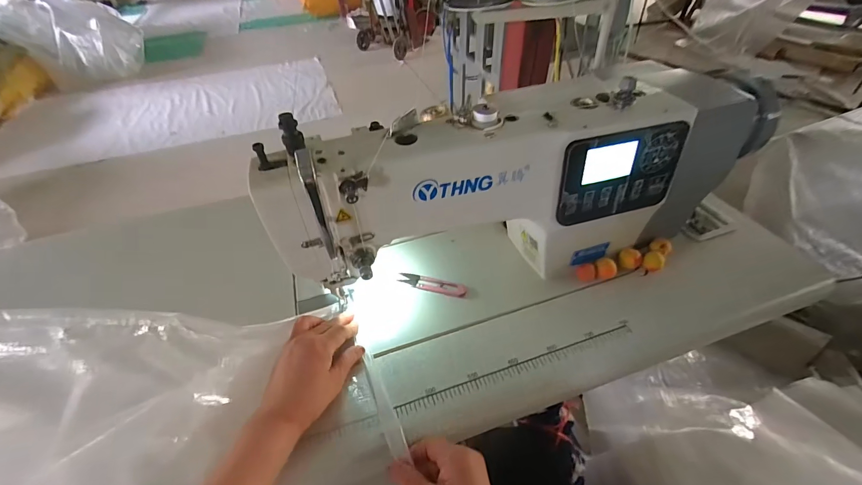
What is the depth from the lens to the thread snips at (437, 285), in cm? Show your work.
Edge pixels: (398, 278), (466, 294)
Real size across the view ≈ 9.8 cm
Size in pixels = sqrt((466 - 398)^2 + (294 - 278)^2) = 70 px
Focal length ≈ 370 px
Depth = focal length * real size / size in pixels = 370 * 9.8 / 70 = 51.8 cm
